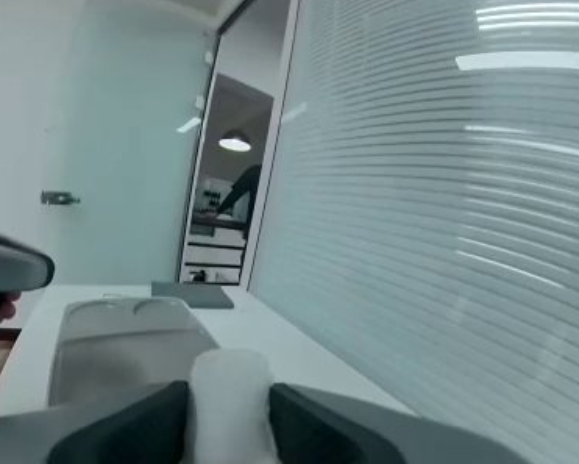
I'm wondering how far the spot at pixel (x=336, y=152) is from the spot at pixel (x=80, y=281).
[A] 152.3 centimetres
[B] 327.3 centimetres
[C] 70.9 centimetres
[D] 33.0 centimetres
A
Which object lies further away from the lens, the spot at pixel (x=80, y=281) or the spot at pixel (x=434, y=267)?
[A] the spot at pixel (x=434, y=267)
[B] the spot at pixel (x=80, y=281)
B
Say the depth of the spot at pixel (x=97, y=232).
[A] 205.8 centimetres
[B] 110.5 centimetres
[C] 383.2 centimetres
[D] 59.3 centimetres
B
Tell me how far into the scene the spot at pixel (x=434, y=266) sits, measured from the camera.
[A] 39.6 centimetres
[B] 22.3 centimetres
A
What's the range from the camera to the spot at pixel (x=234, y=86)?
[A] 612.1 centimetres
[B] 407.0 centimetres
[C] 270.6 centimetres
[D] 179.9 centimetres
D
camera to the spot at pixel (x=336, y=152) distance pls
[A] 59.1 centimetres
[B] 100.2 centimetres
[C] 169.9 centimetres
A
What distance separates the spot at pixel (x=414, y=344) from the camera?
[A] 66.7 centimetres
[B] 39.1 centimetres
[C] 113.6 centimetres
B
